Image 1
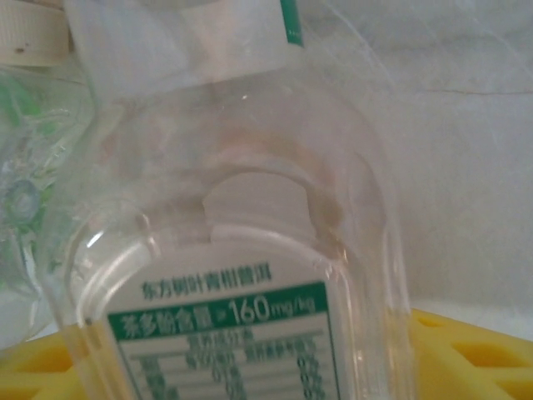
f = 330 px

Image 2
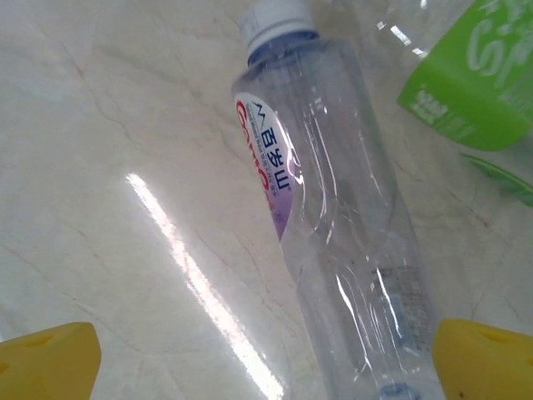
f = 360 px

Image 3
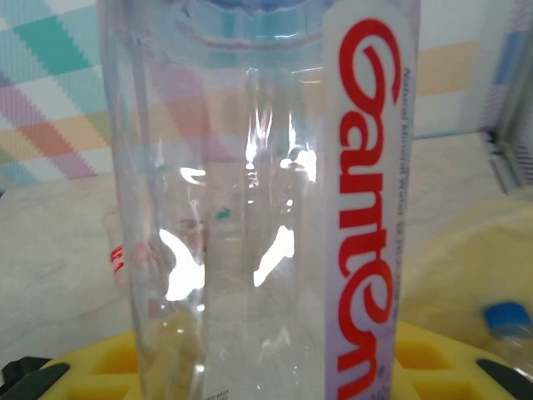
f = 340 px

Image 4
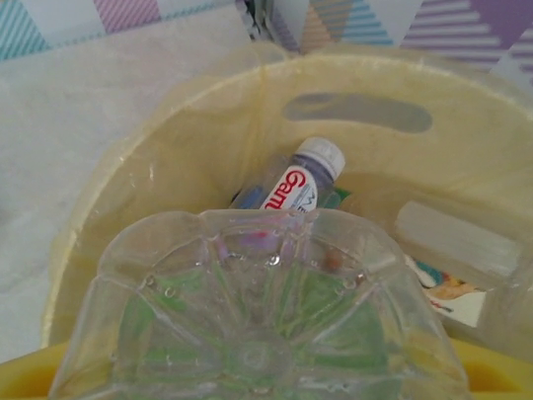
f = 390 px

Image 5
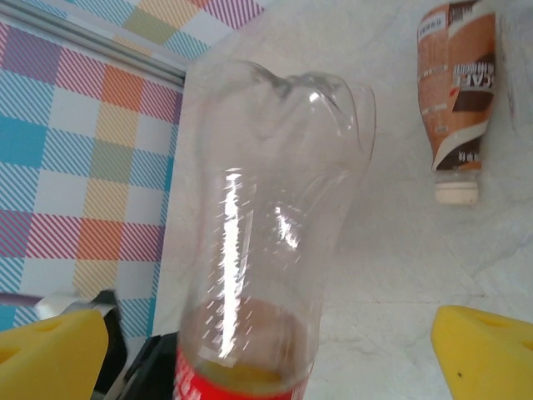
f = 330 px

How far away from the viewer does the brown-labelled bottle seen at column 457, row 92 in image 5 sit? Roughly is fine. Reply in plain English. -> 256 millimeters from the camera.
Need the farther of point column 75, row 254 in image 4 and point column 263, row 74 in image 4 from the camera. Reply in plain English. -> The more distant is point column 263, row 74 in image 4.
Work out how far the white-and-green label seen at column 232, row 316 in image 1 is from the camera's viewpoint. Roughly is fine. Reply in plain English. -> 54 millimeters.
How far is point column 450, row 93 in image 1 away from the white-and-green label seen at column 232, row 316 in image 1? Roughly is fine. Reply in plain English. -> It's about 80 millimeters.
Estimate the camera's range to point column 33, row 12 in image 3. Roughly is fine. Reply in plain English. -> Its depth is about 504 millimeters.
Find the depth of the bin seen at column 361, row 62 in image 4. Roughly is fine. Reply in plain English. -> It's about 196 millimeters away.
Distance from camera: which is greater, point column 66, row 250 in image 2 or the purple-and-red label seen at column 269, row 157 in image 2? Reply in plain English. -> Looks like point column 66, row 250 in image 2.
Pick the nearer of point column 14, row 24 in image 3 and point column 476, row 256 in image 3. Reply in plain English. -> Point column 476, row 256 in image 3 is the nearer one.
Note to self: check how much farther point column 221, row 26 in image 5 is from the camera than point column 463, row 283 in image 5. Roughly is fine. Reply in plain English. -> Around 352 millimeters deeper.
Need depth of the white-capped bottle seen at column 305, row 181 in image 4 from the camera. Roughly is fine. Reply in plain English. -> Maybe 225 millimeters.
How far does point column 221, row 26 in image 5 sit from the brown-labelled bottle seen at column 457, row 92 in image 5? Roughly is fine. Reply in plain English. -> Around 510 millimeters.
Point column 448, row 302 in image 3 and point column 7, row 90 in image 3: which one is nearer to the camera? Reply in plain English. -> Should be point column 448, row 302 in image 3.
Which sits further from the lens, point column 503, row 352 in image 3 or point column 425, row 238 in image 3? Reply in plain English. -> Point column 425, row 238 in image 3 is farther.
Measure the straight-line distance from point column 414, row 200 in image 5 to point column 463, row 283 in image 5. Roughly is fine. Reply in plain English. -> Somewhere around 87 millimeters.
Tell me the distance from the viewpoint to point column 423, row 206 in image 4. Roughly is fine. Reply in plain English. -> Roughly 278 millimeters.
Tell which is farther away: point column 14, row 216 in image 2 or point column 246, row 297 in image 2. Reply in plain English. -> Point column 14, row 216 in image 2 is further.
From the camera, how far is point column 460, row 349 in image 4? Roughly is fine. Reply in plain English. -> The depth is 76 millimeters.
